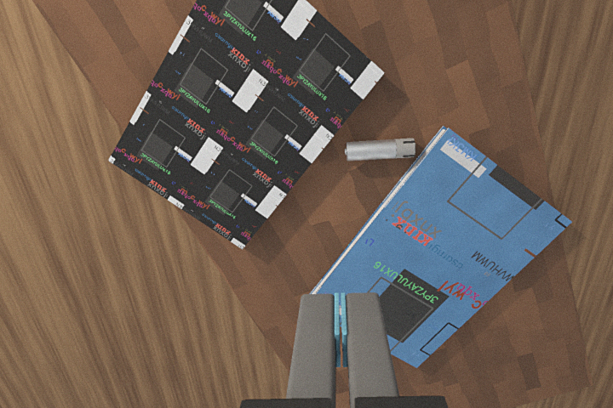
Which way and how far, horizontally and vertically, to line the fingers up with the battery?
3 cm to the right, then 4 cm up

Please say if the book seen at column 243, row 110 is on the left or right of the tool.
left

In the wrist camera, up or down from the end effector centerline, how far is the book seen at column 243, row 110?
7 cm up

